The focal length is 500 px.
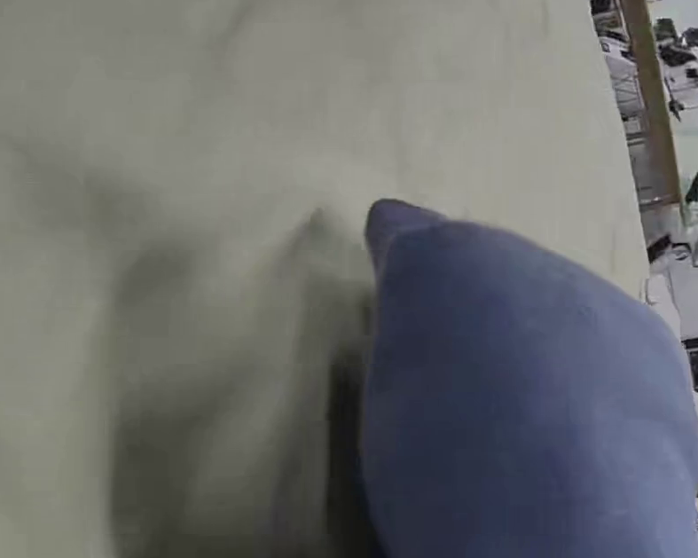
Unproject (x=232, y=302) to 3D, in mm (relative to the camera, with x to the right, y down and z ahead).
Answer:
(-22, 4, 95)

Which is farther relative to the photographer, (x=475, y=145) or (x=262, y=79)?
(x=475, y=145)

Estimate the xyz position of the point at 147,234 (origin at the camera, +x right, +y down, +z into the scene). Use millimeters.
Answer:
(-34, -8, 83)

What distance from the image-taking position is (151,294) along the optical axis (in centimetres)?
8.1

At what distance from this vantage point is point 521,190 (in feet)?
0.818

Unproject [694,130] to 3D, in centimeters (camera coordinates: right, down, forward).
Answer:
(361.4, -182.5, 454.4)

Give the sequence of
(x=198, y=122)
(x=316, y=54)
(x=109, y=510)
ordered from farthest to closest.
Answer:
1. (x=316, y=54)
2. (x=198, y=122)
3. (x=109, y=510)

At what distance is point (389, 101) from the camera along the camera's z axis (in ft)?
0.503

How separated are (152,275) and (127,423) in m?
0.023

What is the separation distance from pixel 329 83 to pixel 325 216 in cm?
3.6

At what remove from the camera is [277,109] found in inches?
4.43

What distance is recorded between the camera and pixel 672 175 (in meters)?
1.916

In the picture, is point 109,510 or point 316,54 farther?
point 316,54

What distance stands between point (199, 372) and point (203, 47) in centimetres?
6.1

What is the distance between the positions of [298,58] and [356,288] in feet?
0.192

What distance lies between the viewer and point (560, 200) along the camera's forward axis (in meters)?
0.325

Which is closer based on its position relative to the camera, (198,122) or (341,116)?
(198,122)

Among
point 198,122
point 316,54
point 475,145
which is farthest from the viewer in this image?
point 475,145

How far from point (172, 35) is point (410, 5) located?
0.112 meters

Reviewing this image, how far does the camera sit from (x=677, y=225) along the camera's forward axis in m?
3.635

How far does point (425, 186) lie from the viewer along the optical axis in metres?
0.165

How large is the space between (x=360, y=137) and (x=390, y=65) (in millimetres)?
35

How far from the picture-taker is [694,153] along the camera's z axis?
4.395 m
